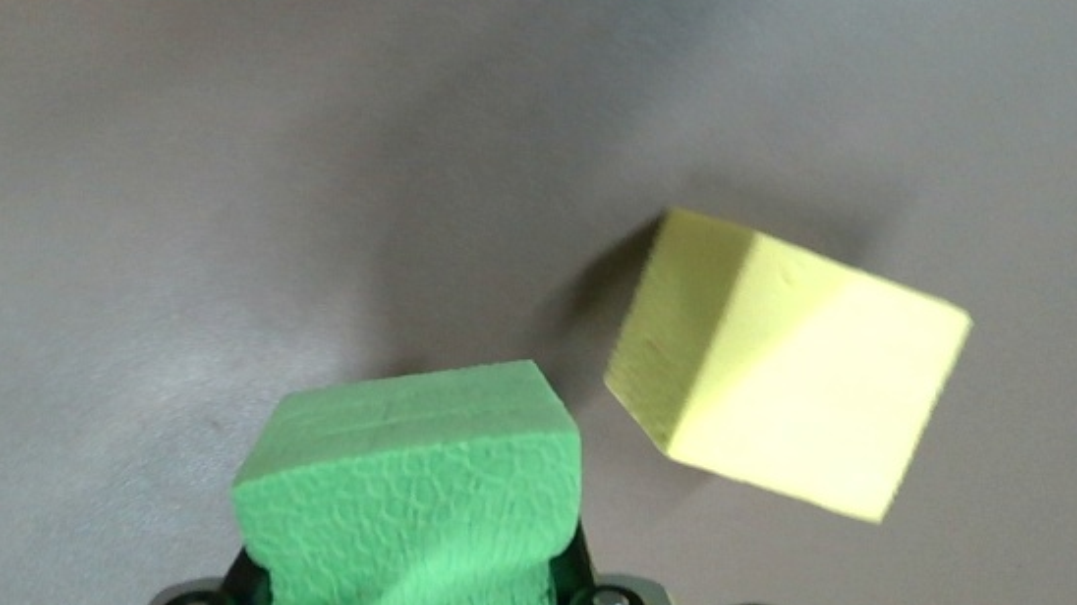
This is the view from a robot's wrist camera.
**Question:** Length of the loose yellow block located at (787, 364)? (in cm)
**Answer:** about 8.4 cm

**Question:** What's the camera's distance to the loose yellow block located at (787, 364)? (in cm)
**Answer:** about 18.6 cm

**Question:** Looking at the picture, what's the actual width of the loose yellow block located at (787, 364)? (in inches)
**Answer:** about 2.3 in

